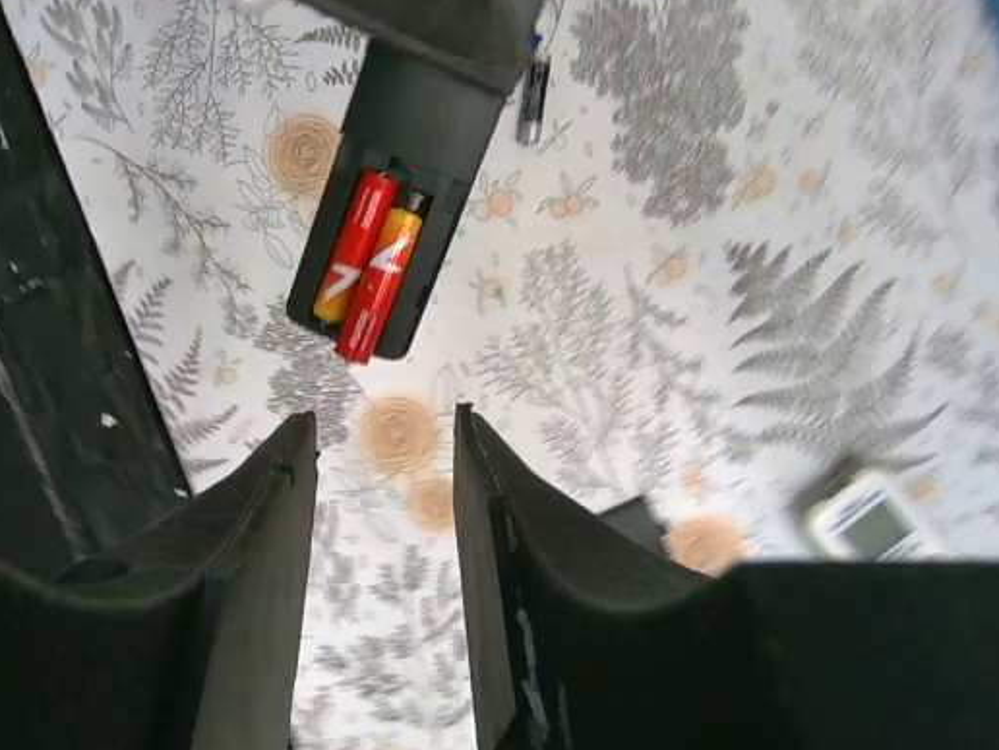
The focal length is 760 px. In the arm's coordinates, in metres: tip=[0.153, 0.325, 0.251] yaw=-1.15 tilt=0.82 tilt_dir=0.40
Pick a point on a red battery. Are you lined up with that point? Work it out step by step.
Red battery: pixel (376, 188)
Spot straight below the gripper: (379, 341)
Offset right in the image ≈ -0.001 m
Offset up in the image ≈ 0.053 m
Image right, in the arm's axes = (cos(yaw), sin(yaw)) = (cos(-1.15), sin(-1.15)) = (0.408, -0.913)
Image up, in the arm's axes = (-sin(yaw), cos(yaw)) = (0.913, 0.408)
Move = offset right · image right + offset up · image up = -0.001 · (0.408, -0.913) + 0.053 · (0.913, 0.408) = (0.048, 0.023) m
Goal = tip + move = (0.153, 0.325) + (0.048, 0.023) = (0.201, 0.348) m
Length of the move = √(0.048² + 0.023²) = 0.053 m
Lined up (within 0.02 m)? 0.053 ≥ 0.02, so no
